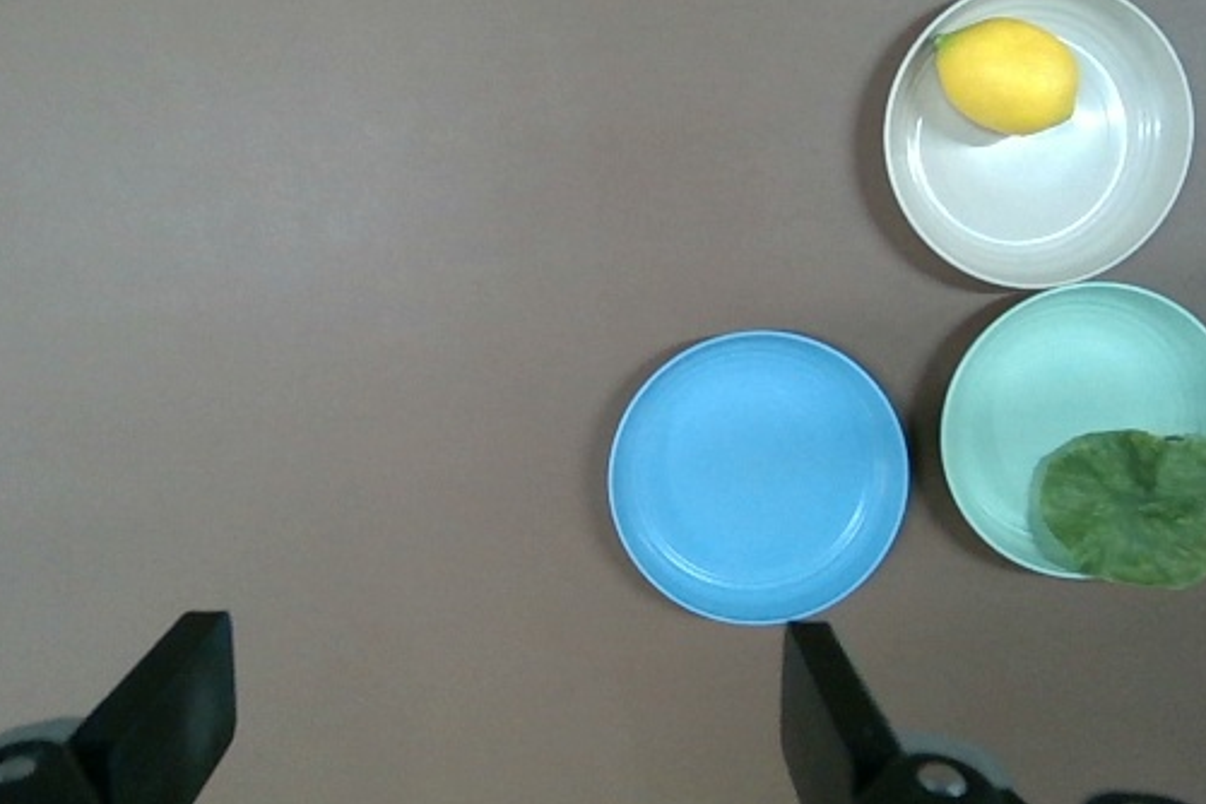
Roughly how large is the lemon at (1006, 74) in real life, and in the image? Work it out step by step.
Physical span ≈ 6.8 cm
Opposite edges: (1006, 18), (1006, 133)
Span in pixels = 133 − 18 = 115 px
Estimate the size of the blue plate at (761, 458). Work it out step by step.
Physical span ≈ 19.7 cm
Opposite edges: (610, 494), (906, 461)
Span in pixels = √((906 − 610)² + (494 − 461)²) = 298 px
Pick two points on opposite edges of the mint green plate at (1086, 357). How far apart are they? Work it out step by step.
Physical span ≈ 19.6 cm
Opposite edges: (960, 511), (1195, 319)
Span in pixels = √((1195 − 960)² + (511 − 319)²) = 303 px
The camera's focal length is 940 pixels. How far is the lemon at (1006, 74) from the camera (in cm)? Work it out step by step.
Depth = focal length × physical span / span in pixels = 940 × 6.8 / 115 = 55.6 cm
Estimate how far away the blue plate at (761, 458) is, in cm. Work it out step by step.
Depth = focal length × physical span / span in pixels = 940 × 19.7 / 298 = 62.1 cm
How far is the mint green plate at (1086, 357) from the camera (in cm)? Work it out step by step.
Depth = focal length × physical span / span in pixels = 940 × 19.6 / 303 = 60.8 cm
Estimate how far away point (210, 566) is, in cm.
65.2
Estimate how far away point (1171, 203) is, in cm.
59.7
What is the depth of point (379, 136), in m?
0.625
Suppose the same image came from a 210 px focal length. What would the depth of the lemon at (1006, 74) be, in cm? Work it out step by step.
Depth = focal length × physical span / span in pixels = 210 × 6.8 / 115 = 12.4 cm
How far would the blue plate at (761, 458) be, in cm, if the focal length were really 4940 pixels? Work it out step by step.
Depth = focal length × physical span / span in pixels = 4940 × 19.7 / 298 = 326.6 cm
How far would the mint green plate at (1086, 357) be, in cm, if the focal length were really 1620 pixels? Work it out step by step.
Depth = focal length × physical span / span in pixels = 1620 × 19.6 / 303 = 104.8 cm
